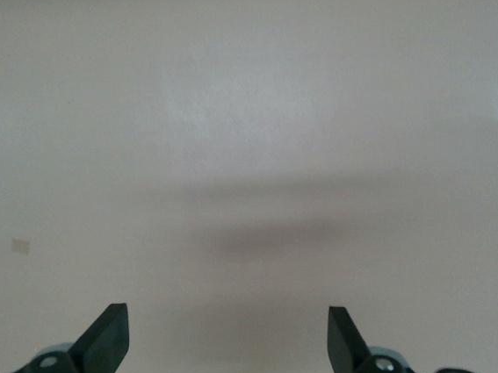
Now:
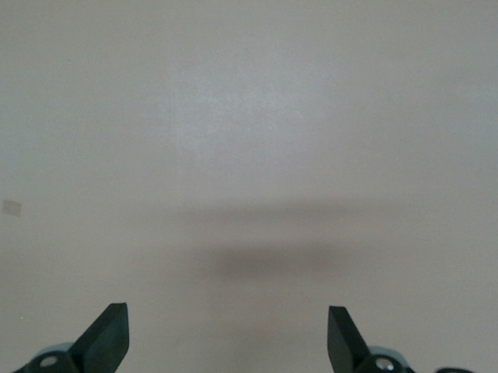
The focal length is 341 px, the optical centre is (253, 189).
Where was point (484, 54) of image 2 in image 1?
[474, 83]
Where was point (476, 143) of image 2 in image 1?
[468, 169]
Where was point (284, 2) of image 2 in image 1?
[277, 39]
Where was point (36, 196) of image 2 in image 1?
[44, 234]
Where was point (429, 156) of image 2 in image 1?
[423, 183]
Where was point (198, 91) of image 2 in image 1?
[197, 129]
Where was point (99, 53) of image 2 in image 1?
[98, 96]
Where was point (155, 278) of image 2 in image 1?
[162, 308]
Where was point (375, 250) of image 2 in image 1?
[373, 274]
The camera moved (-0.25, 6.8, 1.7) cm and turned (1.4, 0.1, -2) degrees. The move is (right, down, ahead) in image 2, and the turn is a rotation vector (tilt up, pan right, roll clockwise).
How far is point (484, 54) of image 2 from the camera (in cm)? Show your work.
Match in image 1: (474, 83)
Lens distortion: small
With the camera's turn undone = (474, 83) rotated by (-1.4, -0.1, 2) degrees = (475, 100)
Parallax in y = 100 - 54 = 46 px
Pixels from centre = 100 - 189 = -89 px
Depth = (focal length * move down - pixels from centre * move ahead) / parallax = (341 * 6.8 - (-89) * 1.7) / 46 = (2318.8 - (-151.3)) / 46 = 2470.1 / 46 = 53.7 cm
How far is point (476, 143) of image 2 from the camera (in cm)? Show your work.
Match in image 1: (468, 169)
Lens distortion: small
With the camera's turn undone = (468, 169) rotated by (-1.4, -0.1, 2) degrees = (467, 185)
Parallax in y = 185 - 143 = 42 px
Pixels from centre = 185 - 189 = -4 px
Depth = (focal length * move down - pixels from centre * move ahead) / parallax = (341 * 6.8 - (-4) * 1.7) / 42 = (2318.8 - (-6.8)) / 42 = 2325.6 / 42 = 55.4 cm
